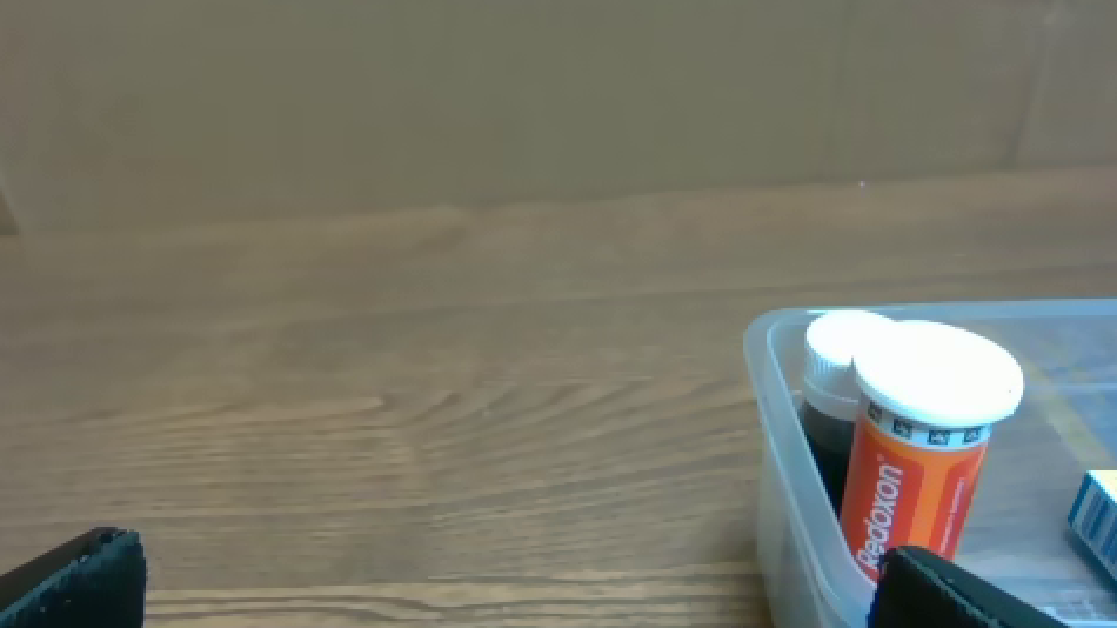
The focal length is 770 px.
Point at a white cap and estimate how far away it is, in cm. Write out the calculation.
Position in the image: (840, 328)
Edges: (817, 407), (855, 311)
Size in the image = √((855 − 817)² + (407 − 311)²) = 103 px
True size ≈ 3.1 cm
Distance = focal length × true size ÷ size in the image = 770 × 3.1 ÷ 103 = 23.2 cm
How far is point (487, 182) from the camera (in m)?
0.609
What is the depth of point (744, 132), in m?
0.588
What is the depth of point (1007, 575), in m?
0.282
